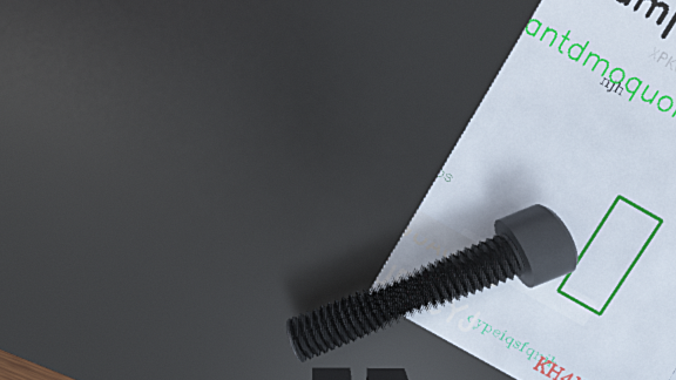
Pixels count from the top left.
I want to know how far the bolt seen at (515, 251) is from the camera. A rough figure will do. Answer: About 173 millimeters.
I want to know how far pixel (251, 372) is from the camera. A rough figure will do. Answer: About 205 millimeters.
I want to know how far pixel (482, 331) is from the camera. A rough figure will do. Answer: About 201 millimeters.
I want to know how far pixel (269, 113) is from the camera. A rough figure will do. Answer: About 192 millimeters.
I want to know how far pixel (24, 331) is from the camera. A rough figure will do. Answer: About 203 millimeters.
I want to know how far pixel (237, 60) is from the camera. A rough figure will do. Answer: About 190 millimeters.
